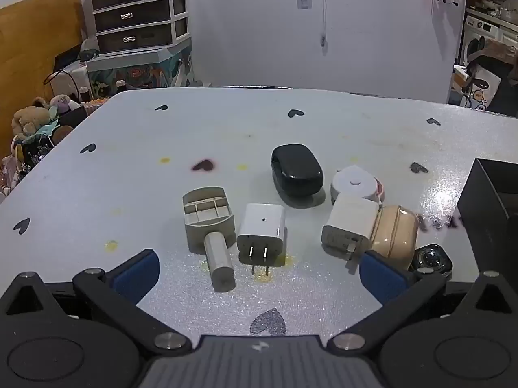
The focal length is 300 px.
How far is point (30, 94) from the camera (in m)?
0.881
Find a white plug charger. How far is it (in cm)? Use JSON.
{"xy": [262, 231], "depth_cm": 26.5}
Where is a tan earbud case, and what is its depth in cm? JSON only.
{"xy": [394, 236], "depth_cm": 23.2}
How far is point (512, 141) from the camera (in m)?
0.427
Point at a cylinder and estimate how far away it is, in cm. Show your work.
Pixel: (219, 263)
Endpoints: (212, 232), (225, 285)
Apparent size = sqrt((225 - 212)^2 + (285 - 232)^2) = 55 px
Actual size: about 4.9 cm
Distance = focal length * actual size / apparent size = 300 * 4.9 / 55 = 26.7 cm
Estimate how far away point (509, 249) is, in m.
0.185
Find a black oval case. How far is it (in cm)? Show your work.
Pixel: (296, 169)
Endpoints: (275, 181), (316, 160)
Apparent size = sqrt((316 - 275)^2 + (181 - 160)^2) = 46 px
Actual size: about 5.3 cm
Distance = focal length * actual size / apparent size = 300 * 5.3 / 46 = 34.6 cm
